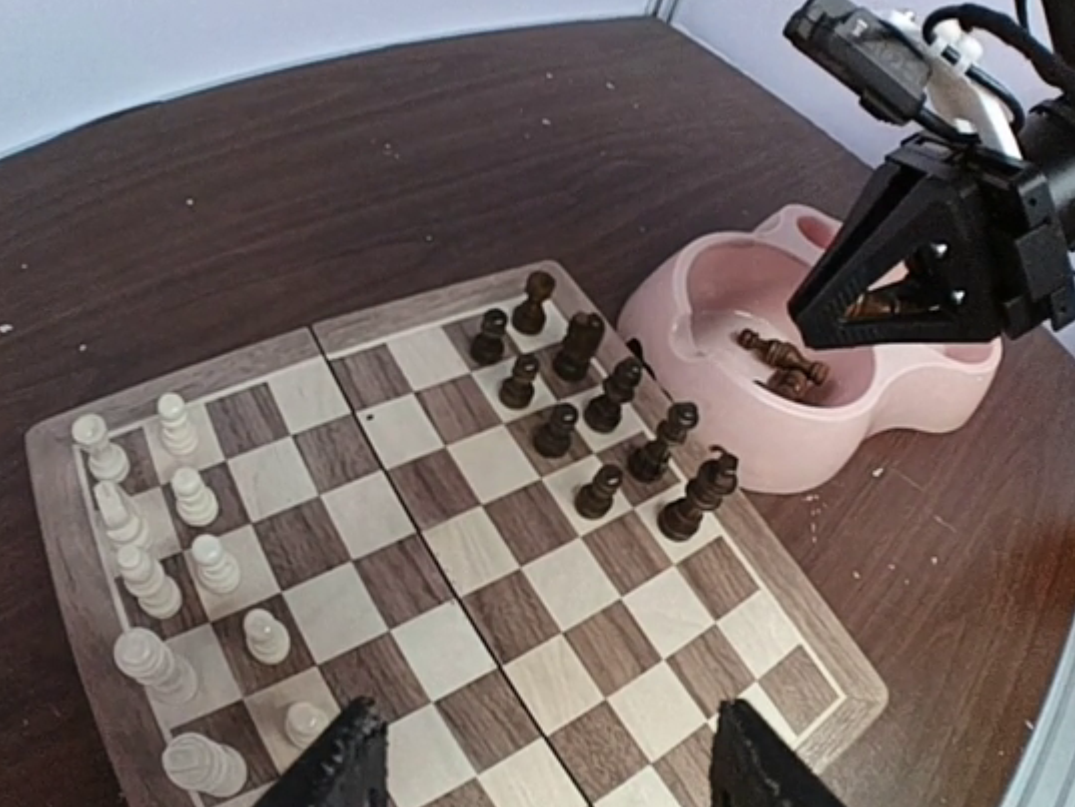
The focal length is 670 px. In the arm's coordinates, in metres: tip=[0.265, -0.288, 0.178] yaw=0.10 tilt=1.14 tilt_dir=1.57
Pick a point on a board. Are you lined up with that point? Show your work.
Board: pixel (547, 655)
Where the gripper would land if it went straight down: (454, 799)
Gap right in the image ~ 0.032 m
Gap up in the image ~ 0.057 m
Image right, in the arm's axes = (cos(yaw), sin(yaw)) = (cos(0.10), sin(0.10)) = (0.995, 0.100)
Image up, in the arm's axes = (-sin(yaw), cos(yaw)) = (-0.100, 0.995)
Move = gap right * image right + gap up * image up = 0.032 * (0.995, 0.100) + 0.057 * (-0.100, 0.995) = (0.026, 0.060) m
Goal = tip + move = (0.265, -0.288) + (0.026, 0.060) = (0.291, -0.228) m
Distance to move = sqrt(0.026**2 + 0.060**2) = 0.065 m
Lined up (within 0.02 m)? 0.065 >= 0.02, so no
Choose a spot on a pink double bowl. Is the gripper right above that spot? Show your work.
Pink double bowl: pixel (723, 285)
Where the gripper would land if it went straight down: (454, 799)
Gap right in the image ~ 0.140 m
Gap up in the image ~ 0.289 m
Image right, in the arm's axes = (cos(yaw), sin(yaw)) = (cos(0.10), sin(0.10)) = (0.995, 0.100)
Image up, in the arm's axes = (-sin(yaw), cos(yaw)) = (-0.100, 0.995)
Move = gap right * image right + gap up * image up = 0.140 * (0.995, 0.100) + 0.289 * (-0.100, 0.995) = (0.110, 0.302) m
Goal = tip + move = (0.265, -0.288) + (0.110, 0.302) = (0.375, 0.014) m
Distance to move = sqrt(0.110**2 + 0.302**2) = 0.321 m
Lined up (within 0.02 m)? 0.321 >= 0.02, so no
